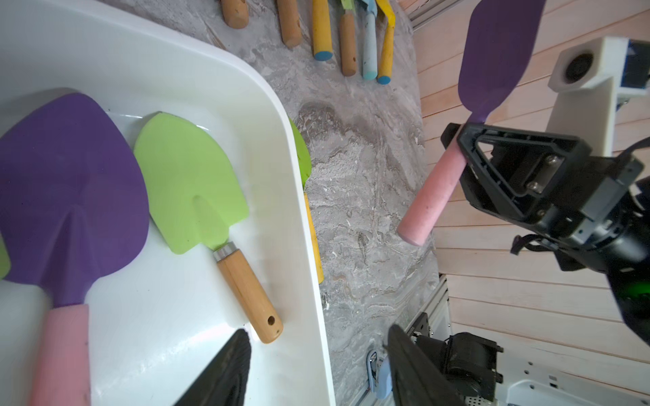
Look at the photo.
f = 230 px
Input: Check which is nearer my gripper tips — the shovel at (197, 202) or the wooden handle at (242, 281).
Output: The wooden handle
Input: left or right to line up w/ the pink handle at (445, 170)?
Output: Right
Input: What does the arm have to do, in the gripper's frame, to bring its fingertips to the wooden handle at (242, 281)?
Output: 6.3 cm left / 4.8 cm down / 8.0 cm forward
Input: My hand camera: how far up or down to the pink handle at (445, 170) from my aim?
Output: 3.4 cm up
